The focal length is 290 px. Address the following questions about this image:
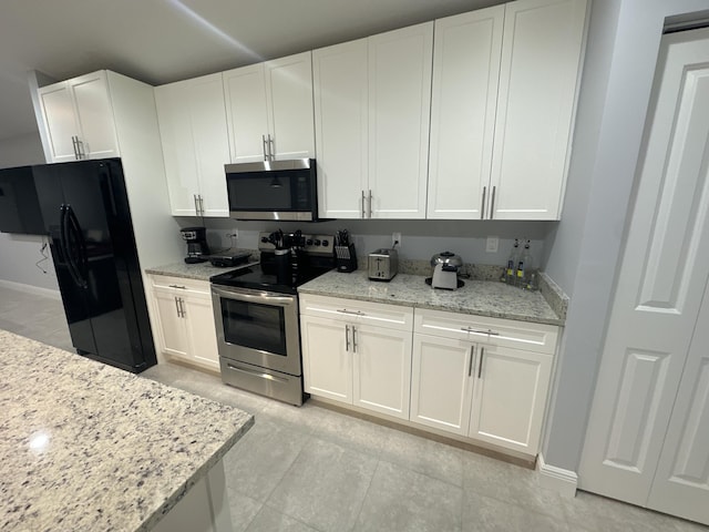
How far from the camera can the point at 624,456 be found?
1439 mm

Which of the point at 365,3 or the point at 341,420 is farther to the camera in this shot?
the point at 341,420

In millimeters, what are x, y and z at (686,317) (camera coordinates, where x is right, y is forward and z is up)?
(1421, 1242, -221)

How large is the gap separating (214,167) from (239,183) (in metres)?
0.37

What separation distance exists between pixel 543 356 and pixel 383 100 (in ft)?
5.72

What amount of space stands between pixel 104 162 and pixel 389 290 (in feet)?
7.90

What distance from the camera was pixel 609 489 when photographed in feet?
4.91

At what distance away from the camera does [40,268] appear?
15.1 ft

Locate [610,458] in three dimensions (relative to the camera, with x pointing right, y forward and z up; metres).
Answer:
(1.30, 1.47, -0.97)

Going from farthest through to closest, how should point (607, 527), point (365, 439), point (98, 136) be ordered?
point (98, 136)
point (365, 439)
point (607, 527)

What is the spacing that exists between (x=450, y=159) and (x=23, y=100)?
445 centimetres

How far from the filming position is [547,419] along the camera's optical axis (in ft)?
5.13

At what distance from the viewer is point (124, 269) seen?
246cm

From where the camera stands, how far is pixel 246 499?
1537 mm

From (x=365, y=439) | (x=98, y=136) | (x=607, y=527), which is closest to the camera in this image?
(x=607, y=527)

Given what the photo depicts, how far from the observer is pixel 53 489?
1.81ft

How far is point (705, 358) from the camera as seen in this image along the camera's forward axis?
49.3 inches

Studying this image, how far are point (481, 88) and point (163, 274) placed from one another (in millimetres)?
2745

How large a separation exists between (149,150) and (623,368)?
3.58 metres

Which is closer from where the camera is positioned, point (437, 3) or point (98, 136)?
point (437, 3)

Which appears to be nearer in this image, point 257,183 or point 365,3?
point 365,3

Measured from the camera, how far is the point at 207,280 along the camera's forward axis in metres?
2.31

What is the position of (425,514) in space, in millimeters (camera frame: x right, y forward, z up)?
(358, 1451, -1245)
